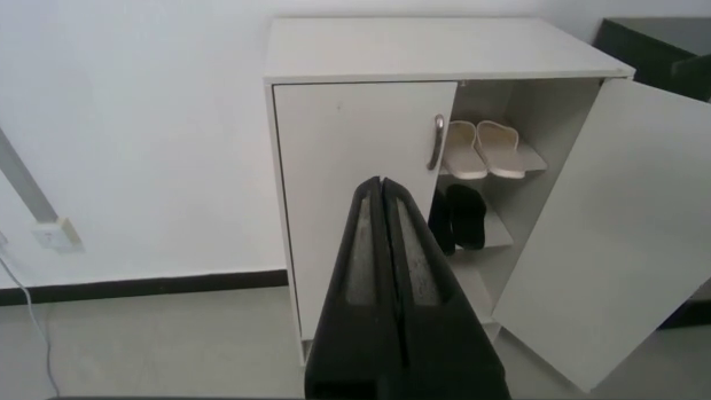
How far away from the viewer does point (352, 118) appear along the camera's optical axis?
0.50 m

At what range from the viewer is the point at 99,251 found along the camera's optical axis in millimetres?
958

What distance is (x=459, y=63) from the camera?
504 mm

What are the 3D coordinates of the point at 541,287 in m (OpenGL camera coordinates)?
(0.385, -0.180, -0.774)

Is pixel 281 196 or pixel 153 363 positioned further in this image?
pixel 153 363

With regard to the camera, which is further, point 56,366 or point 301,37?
point 56,366

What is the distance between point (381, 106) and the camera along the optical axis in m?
0.50

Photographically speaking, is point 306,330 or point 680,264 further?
point 306,330

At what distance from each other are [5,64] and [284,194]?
1.909 feet

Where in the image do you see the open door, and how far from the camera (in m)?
(629, 225), 0.596 m

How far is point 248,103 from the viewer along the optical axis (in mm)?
763

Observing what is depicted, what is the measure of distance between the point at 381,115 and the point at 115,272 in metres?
0.91

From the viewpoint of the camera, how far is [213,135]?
79.6 centimetres

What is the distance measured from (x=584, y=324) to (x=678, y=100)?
0.45 meters

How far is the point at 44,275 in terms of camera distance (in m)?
0.98

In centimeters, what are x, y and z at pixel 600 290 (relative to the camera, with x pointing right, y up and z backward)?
(44.2, -16.4, -67.5)

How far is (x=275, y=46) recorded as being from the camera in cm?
53.6

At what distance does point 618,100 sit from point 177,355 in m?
1.09
